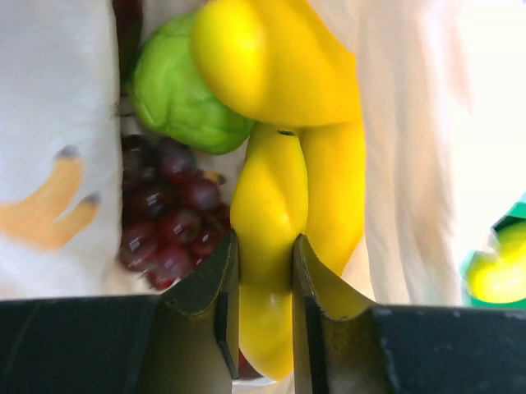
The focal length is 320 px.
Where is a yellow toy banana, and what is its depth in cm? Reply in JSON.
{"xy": [269, 208], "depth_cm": 11.7}
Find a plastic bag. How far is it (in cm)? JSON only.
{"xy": [59, 121], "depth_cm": 11.5}
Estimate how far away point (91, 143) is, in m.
0.121
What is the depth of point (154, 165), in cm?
17.6
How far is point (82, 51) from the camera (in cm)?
11.2
